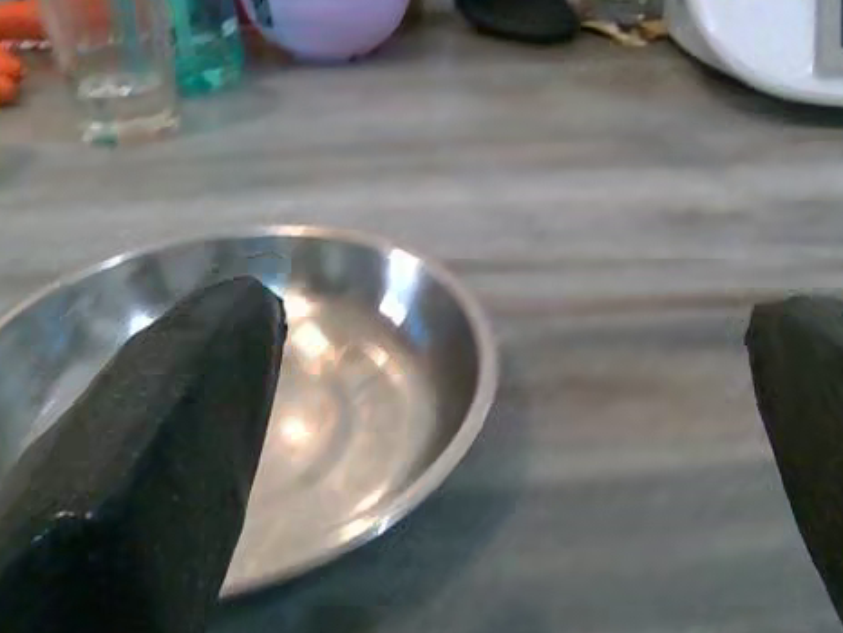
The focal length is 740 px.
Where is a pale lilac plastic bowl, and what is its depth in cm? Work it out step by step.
Position in the image: (340, 15)
Edge pixels: (246, 9), (404, 9)
Span in the image = 404 − 246 = 158 px
Actual span ≈ 12.0 cm
Depth = focal length × actual span / span in the image = 740 × 12.0 / 158 = 56.2 cm
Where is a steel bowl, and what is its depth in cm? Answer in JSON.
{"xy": [386, 391], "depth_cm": 23.1}
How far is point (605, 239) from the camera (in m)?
0.332
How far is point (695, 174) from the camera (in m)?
0.393
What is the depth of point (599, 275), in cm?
30.4
